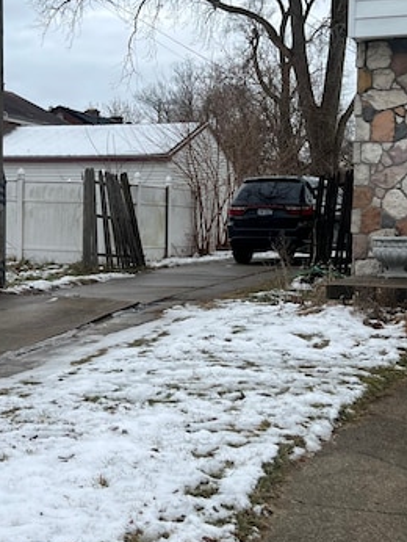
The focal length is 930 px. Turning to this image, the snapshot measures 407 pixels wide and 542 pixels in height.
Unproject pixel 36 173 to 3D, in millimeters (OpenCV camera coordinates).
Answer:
(-4847, -2845, 26793)

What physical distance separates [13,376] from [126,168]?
18504mm

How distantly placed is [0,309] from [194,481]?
665 centimetres

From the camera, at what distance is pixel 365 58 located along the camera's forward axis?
32.3 ft

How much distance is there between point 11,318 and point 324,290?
324 cm

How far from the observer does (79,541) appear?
3519mm

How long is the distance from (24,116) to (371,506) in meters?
41.5

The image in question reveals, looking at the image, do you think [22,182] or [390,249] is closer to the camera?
[390,249]

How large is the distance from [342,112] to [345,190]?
1720 cm

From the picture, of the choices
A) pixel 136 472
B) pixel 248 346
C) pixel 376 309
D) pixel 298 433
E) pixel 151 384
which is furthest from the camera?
pixel 376 309

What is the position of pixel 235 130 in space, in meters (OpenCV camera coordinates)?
(0.87, -3.85, 25.60)

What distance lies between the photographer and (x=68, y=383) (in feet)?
20.1

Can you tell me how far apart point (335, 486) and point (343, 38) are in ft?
66.0

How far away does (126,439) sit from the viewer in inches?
183

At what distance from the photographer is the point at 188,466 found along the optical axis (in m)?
4.29

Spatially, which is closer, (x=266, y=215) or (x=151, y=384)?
(x=151, y=384)

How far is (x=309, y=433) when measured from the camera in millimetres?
4968

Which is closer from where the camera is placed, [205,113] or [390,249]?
[390,249]

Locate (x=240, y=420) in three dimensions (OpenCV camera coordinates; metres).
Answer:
(0.20, 0.81, 5.08)

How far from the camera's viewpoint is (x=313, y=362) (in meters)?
6.69

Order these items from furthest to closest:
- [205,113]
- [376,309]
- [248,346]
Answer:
[205,113], [376,309], [248,346]

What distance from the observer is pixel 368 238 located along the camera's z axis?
390 inches

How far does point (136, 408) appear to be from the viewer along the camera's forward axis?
17.4 ft
